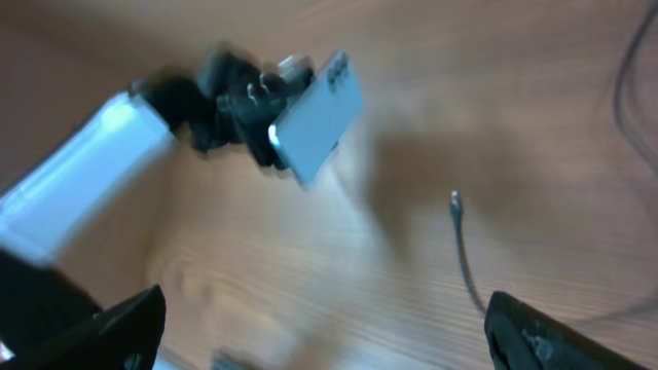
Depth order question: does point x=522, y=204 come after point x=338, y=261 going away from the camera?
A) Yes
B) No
B
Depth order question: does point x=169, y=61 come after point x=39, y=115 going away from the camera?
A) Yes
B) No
A
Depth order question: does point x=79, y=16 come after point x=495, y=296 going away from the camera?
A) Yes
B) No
A
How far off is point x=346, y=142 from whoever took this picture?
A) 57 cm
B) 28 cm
A
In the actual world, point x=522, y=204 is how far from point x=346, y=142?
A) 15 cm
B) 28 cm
B
